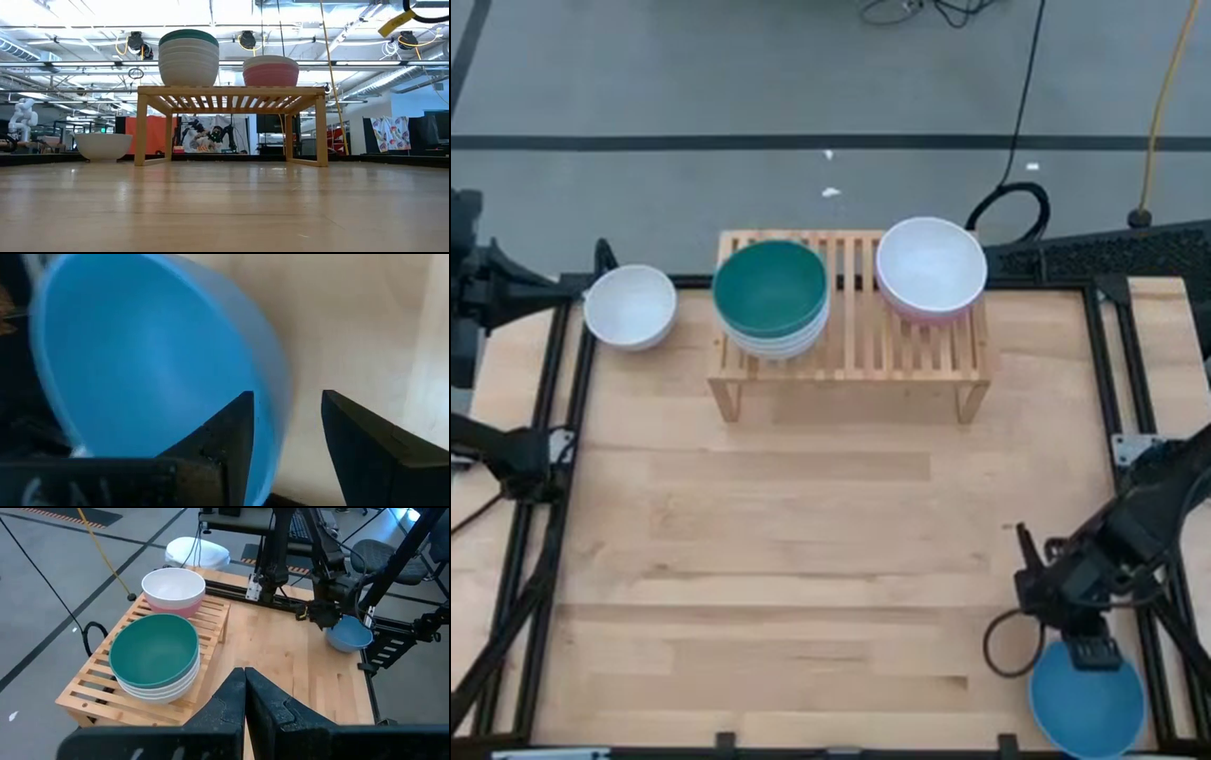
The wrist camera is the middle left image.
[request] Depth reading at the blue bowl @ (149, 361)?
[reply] The distance between the lens and the blue bowl @ (149, 361) is 19.4 cm.
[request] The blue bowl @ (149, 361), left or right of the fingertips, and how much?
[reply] Centering the tool tip on the blue bowl @ (149, 361) calls for a sideways translation of 8.9 cm left.
